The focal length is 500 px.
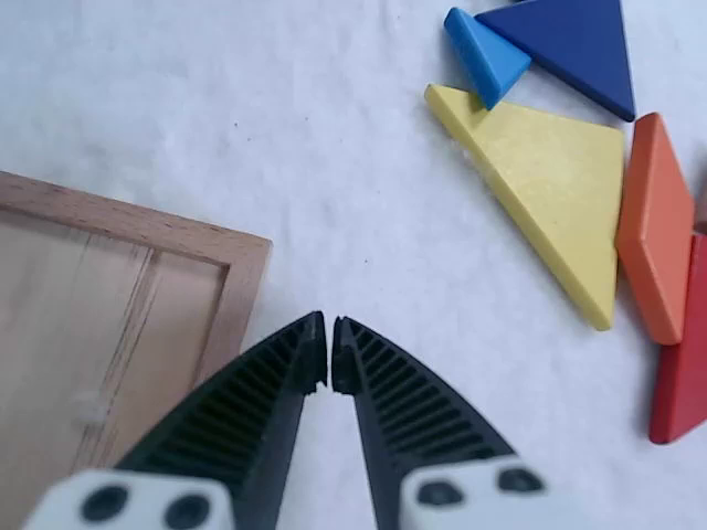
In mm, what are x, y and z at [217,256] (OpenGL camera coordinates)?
(-46, 3, -154)

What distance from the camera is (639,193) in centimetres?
16.1

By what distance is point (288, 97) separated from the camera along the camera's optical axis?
17.0 cm

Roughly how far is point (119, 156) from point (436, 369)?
12.0 cm

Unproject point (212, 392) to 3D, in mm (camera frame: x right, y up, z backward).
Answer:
(-30, -25, -97)

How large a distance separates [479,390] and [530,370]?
1.8 centimetres

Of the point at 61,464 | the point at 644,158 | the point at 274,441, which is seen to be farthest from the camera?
the point at 644,158

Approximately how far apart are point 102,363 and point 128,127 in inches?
2.96

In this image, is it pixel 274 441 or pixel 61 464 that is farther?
pixel 61 464

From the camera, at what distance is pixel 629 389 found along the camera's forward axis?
0.515 ft

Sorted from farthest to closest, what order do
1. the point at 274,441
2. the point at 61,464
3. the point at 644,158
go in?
the point at 644,158, the point at 61,464, the point at 274,441

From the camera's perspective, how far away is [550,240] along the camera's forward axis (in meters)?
0.157

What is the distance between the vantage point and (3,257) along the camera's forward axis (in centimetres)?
14.8

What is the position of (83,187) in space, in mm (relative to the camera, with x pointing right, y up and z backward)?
(-89, 24, -156)

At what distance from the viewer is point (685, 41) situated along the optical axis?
19.2 centimetres

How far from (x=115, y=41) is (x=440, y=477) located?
17.3 centimetres

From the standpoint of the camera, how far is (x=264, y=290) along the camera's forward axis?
0.504 ft

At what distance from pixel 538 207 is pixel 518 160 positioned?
17mm

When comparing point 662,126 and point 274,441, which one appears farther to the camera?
point 662,126

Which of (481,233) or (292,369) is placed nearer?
(292,369)

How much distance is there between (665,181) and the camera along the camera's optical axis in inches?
6.43

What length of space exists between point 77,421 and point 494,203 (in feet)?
0.465

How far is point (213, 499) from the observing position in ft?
0.228
